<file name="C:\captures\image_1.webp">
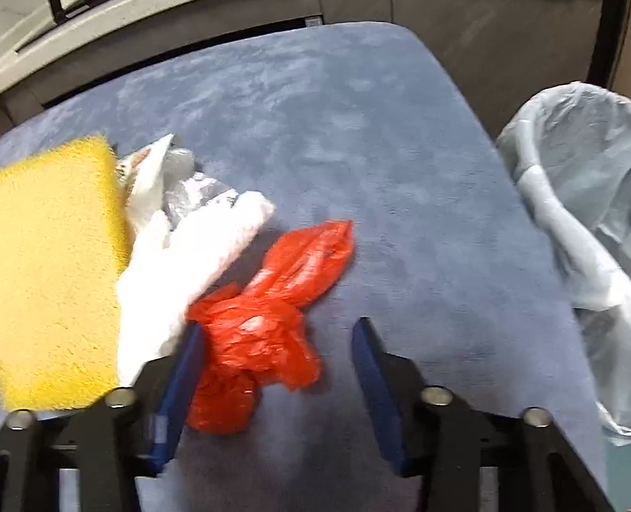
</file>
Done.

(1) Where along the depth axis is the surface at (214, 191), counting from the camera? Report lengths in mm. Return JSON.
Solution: {"estimate_mm": 189}
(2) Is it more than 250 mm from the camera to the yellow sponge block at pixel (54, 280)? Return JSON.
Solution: {"estimate": false}
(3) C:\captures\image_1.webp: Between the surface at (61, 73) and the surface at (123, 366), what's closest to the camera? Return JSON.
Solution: {"estimate": "surface at (123, 366)"}
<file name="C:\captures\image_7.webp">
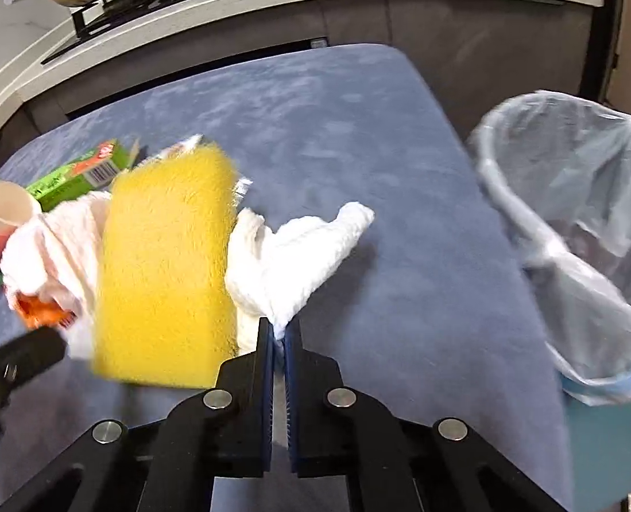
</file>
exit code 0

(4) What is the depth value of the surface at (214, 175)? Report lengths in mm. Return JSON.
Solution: {"estimate_mm": 168}
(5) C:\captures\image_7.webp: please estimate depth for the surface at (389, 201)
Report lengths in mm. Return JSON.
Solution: {"estimate_mm": 223}
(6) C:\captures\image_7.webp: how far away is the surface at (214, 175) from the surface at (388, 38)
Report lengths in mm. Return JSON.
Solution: {"estimate_mm": 572}
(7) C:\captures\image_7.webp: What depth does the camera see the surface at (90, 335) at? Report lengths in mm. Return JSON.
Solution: {"estimate_mm": 192}
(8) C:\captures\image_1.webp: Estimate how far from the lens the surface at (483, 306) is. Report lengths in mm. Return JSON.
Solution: {"estimate_mm": 145}
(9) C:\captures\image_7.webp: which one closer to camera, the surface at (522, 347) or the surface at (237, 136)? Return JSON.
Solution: {"estimate": "surface at (522, 347)"}
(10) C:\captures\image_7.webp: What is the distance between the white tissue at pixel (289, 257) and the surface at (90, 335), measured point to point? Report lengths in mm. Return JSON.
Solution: {"estimate_mm": 149}
